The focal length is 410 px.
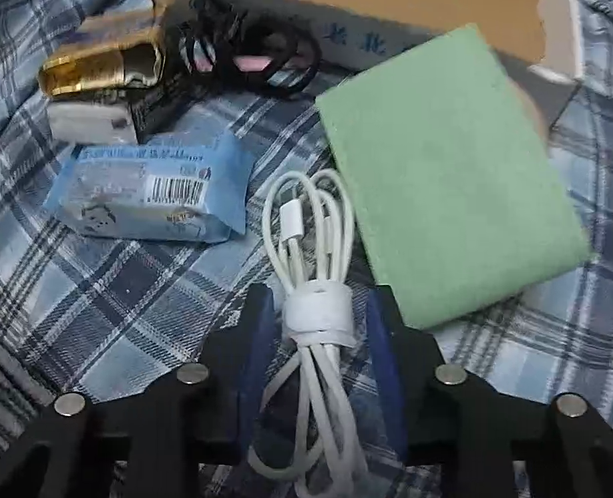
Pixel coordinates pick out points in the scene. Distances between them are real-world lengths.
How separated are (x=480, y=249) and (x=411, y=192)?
0.086ft

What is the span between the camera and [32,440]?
57mm

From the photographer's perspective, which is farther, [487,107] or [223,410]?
[487,107]

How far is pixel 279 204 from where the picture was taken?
14.7 centimetres

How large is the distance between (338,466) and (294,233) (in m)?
0.072

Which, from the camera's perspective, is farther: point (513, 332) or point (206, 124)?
point (206, 124)

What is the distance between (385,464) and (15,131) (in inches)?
8.66

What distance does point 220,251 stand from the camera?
0.457 feet

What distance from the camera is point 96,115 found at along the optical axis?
14.3cm

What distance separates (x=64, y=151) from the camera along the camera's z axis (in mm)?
164

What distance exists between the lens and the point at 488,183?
0.105m

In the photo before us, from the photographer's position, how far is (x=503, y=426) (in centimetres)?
6.6

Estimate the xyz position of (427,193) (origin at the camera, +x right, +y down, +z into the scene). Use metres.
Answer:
(0.034, -0.015, 0.113)

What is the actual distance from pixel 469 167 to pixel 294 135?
0.258 feet

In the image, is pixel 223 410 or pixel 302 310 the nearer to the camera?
pixel 223 410

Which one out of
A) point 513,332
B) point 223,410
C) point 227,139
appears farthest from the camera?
point 227,139

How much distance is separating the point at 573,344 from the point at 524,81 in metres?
0.108

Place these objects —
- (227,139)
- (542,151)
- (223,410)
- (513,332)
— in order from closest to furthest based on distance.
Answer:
(223,410) → (542,151) → (513,332) → (227,139)

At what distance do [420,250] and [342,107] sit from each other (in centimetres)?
5.5

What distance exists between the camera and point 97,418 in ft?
0.230

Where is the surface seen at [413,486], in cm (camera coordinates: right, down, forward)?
(3.0, 7.1, 10.3)

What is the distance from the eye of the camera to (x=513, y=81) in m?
0.147

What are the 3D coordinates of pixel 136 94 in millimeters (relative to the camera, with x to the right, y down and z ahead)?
(-71, -62, 150)
